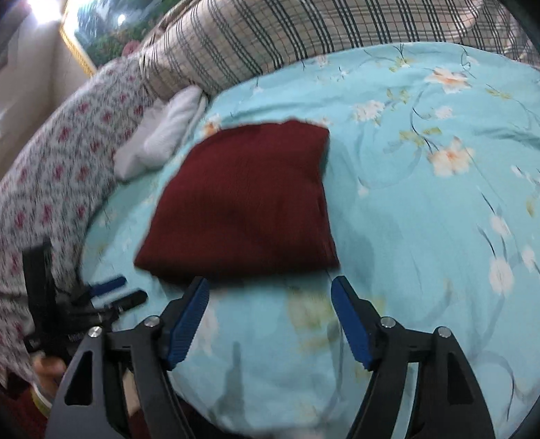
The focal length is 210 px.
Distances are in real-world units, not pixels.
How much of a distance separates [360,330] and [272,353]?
0.105 m

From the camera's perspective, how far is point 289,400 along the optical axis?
0.118m

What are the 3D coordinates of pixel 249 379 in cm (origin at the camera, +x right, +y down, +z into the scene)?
(-1.7, 13.3, 14.0)

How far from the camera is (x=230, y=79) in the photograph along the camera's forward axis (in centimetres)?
55.5

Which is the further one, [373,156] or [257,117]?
[257,117]

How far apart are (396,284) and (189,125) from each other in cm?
66.0

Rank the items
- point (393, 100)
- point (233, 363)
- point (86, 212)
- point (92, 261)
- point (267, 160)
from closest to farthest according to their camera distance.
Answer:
point (233, 363) → point (267, 160) → point (393, 100) → point (92, 261) → point (86, 212)

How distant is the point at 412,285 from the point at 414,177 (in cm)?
11.7

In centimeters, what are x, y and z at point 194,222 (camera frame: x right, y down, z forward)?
(-7.6, 0.3, 20.4)

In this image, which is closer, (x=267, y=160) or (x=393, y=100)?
(x=267, y=160)

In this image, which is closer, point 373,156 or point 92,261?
point 373,156

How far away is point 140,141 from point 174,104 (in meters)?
0.170

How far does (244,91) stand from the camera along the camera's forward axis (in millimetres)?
529

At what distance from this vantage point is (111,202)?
55.0cm

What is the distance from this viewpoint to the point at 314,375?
0.123 m

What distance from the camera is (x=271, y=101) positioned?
0.437m

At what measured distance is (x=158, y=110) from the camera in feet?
2.199

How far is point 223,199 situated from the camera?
192 millimetres

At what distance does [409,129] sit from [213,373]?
372mm

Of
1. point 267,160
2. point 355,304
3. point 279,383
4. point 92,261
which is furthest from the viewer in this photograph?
point 92,261

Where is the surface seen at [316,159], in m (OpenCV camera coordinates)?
(0.050, -0.064, 0.217)

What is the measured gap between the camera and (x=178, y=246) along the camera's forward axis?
0.199m

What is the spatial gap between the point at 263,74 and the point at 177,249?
0.572 m
